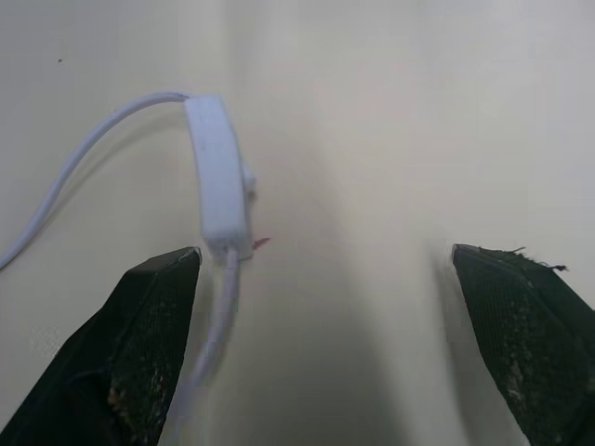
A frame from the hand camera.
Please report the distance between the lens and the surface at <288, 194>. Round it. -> 13 centimeters
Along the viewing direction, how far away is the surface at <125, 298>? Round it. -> 7 centimeters
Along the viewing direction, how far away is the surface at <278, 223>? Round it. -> 13 centimeters
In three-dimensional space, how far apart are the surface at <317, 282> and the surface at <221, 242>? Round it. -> 3 centimeters
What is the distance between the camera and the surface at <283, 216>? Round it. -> 13 centimeters
